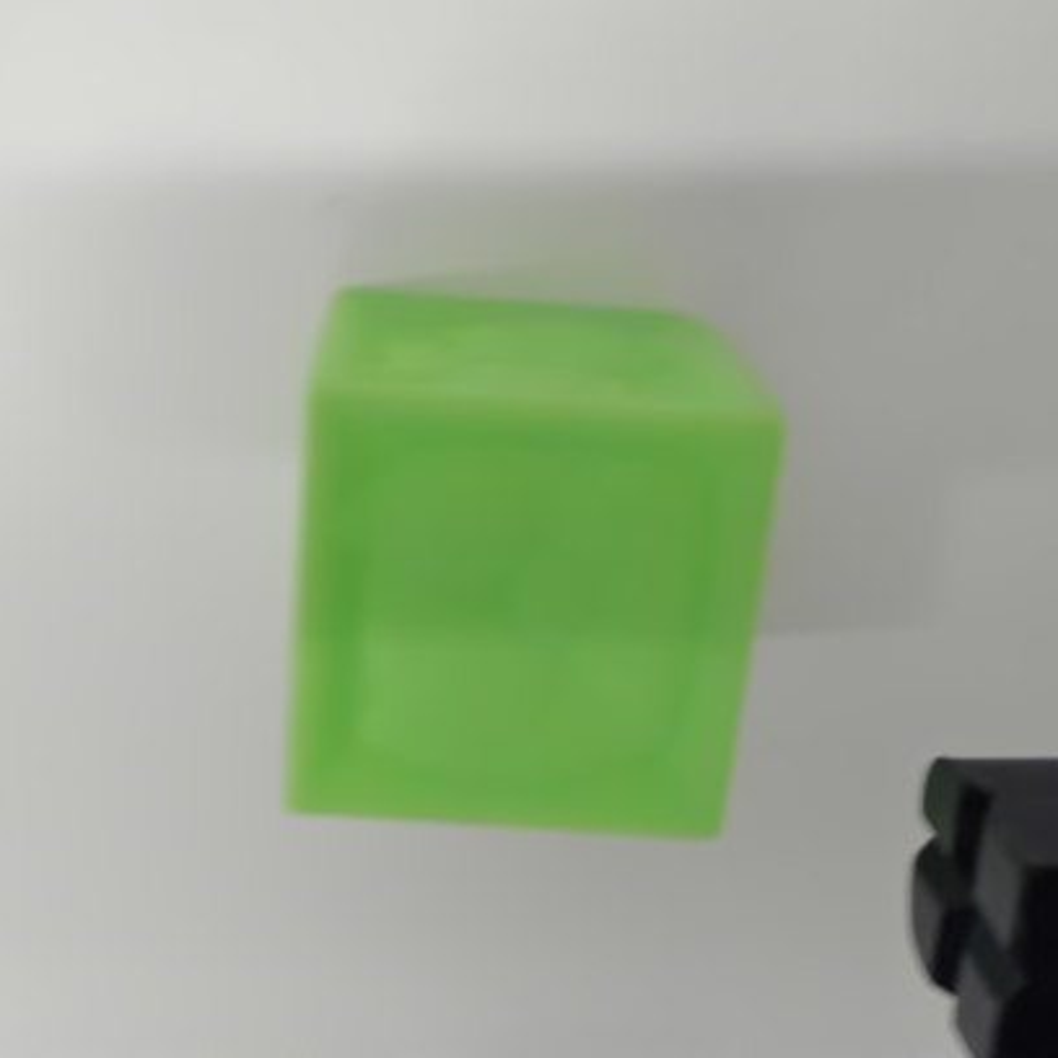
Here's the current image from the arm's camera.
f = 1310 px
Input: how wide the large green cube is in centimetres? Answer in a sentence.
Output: Width-wise, the large green cube comes in at 5.4cm.
